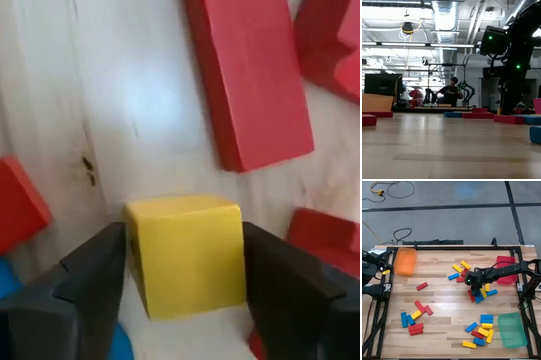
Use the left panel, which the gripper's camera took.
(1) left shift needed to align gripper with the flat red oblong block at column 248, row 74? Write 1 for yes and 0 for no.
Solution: 0
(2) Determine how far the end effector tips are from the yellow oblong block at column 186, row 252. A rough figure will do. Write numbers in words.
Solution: two centimetres
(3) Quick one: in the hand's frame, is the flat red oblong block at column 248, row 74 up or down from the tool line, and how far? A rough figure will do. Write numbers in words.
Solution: up five centimetres
